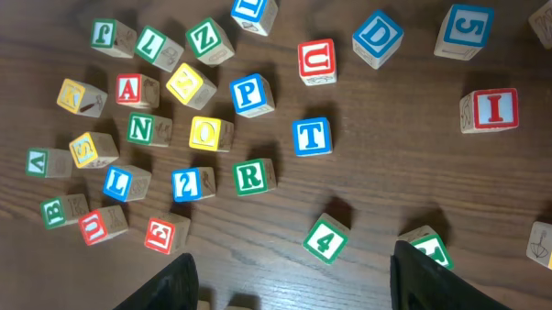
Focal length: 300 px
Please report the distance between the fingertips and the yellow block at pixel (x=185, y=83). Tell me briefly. Close to 23.9 centimeters.
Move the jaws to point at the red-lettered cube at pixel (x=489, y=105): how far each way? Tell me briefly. Jog 15.2 centimeters to the right and 1.9 centimeters up.
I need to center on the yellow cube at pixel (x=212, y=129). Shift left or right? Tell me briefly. Left for the yellow cube at pixel (x=212, y=129).
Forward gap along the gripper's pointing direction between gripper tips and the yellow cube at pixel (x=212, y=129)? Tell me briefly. 19.2 centimeters in the pointing direction.
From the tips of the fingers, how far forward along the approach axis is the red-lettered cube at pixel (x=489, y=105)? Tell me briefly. 15.0 centimeters in the pointing direction.
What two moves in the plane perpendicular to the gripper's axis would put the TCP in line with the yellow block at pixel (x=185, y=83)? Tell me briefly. Go 9.7 centimeters to the left and 2.4 centimeters up.
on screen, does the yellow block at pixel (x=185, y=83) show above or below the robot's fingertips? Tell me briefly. The yellow block at pixel (x=185, y=83) appears above the robot's fingertips in the photo.
